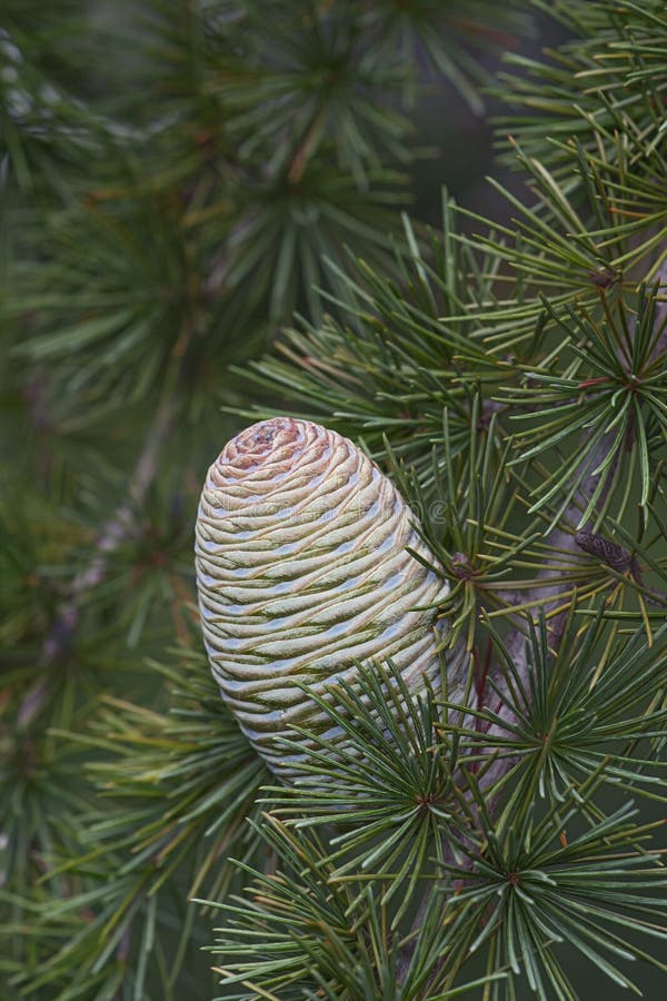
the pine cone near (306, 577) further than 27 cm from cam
yes
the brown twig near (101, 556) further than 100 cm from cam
no
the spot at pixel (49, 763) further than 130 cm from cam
no
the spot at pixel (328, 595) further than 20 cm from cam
yes
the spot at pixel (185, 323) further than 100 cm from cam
no
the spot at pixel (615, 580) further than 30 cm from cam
yes
